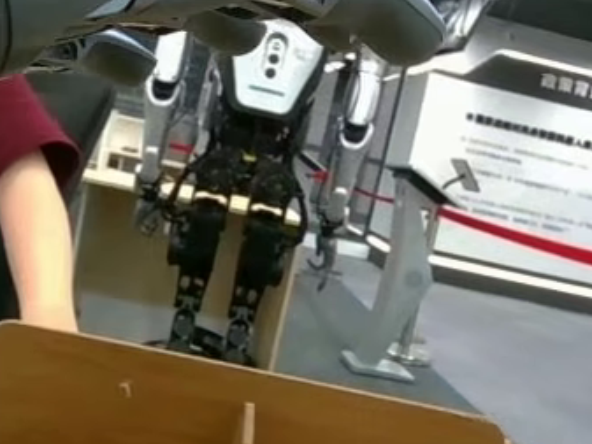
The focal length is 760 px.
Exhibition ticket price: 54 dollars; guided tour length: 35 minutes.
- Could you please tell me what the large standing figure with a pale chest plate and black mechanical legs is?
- A humanoid robot
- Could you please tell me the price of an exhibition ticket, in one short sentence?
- An exhibition ticket costs 54 dollars.
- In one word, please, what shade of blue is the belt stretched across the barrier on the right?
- Red
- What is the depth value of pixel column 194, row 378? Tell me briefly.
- About 26.2 centimetres from the camera.
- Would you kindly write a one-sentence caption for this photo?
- A humanoid robot stands in an exhibition space, with a person's arm reaching in at the left.
